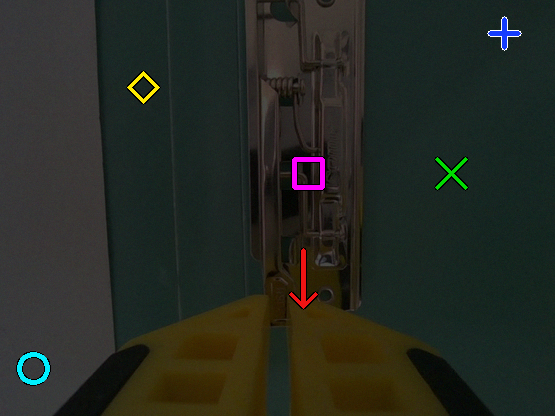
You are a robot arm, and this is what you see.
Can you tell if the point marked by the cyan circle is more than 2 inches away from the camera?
yes
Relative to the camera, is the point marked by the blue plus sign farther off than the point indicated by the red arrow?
yes
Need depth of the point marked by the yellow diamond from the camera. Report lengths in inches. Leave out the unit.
3.9
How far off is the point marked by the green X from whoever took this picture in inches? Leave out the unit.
4.1
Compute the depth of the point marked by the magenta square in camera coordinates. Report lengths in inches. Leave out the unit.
3.6
